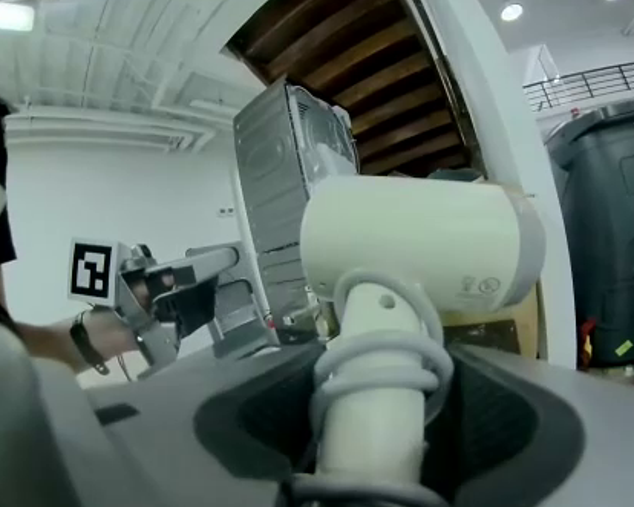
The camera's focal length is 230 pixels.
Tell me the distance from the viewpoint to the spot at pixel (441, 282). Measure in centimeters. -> 8.6
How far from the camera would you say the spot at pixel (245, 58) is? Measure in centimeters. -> 152.7
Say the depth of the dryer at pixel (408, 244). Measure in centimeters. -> 8.8
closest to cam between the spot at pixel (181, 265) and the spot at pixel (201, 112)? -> spot at pixel (181, 265)
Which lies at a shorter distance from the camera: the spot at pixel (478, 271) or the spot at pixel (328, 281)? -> spot at pixel (478, 271)
